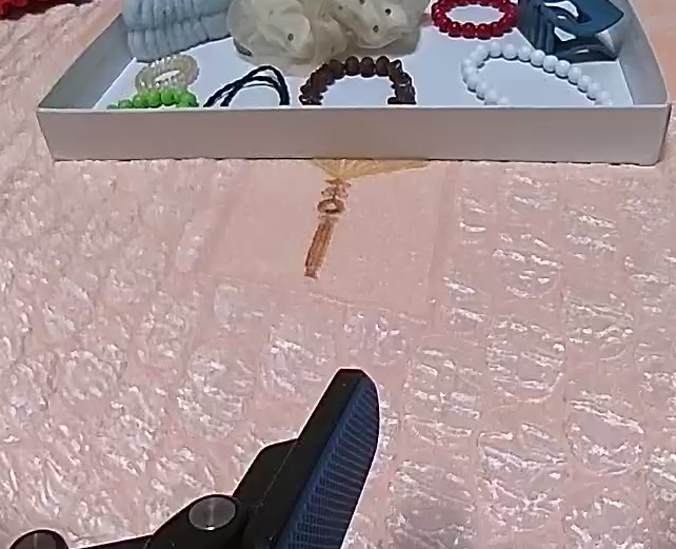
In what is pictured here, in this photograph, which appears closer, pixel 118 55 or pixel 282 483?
pixel 282 483

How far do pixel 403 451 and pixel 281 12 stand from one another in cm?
28.4

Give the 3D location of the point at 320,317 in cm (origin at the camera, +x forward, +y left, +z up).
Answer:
(24.9, 0.7, -1.6)

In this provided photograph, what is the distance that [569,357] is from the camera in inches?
8.61

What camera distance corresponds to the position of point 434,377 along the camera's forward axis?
0.731 feet

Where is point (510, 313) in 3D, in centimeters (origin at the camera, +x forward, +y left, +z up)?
(23.7, -6.4, -1.5)

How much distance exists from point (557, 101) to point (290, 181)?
0.15 metres

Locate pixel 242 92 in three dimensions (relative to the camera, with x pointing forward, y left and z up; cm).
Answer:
(37.0, 6.0, 10.4)

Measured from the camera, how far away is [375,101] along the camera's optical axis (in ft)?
1.14

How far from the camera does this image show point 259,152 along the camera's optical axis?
322mm

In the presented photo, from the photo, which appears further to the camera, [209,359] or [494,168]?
[494,168]

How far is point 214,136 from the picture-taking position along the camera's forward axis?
31.9 centimetres

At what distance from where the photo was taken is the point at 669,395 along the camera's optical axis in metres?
0.20

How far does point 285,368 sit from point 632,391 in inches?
4.83

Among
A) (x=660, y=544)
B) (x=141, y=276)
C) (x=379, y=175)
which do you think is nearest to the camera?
(x=660, y=544)

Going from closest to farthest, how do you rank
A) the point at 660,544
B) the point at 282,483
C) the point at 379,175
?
the point at 282,483 < the point at 660,544 < the point at 379,175

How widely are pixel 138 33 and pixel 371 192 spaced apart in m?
0.23

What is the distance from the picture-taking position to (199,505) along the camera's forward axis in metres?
0.09

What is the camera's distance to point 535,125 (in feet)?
0.93

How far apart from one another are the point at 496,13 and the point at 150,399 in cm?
34.1

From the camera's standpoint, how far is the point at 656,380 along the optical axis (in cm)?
20.5

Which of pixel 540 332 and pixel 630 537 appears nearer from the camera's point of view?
pixel 630 537

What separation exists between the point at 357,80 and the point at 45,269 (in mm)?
201
